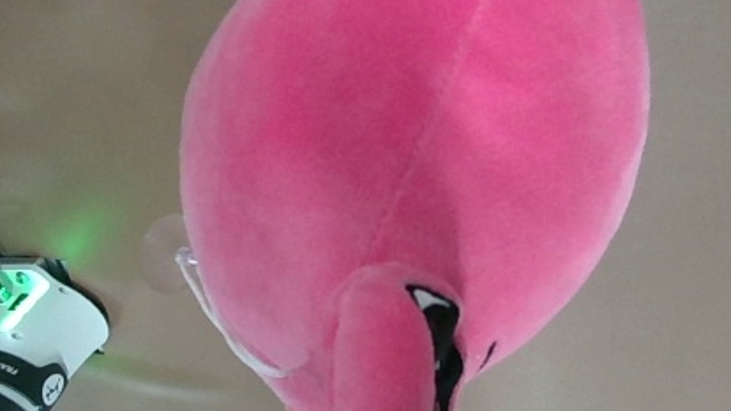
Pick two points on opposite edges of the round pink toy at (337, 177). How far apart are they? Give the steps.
Actual span ≈ 13.1 cm
Opposite edges: (189, 86), (557, 312)
Apparent span = sqrt((557 - 189)^2 + (312 - 86)^2) = 432 px
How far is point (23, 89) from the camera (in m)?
0.678
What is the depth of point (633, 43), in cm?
20.4
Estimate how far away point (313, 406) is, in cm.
17.0
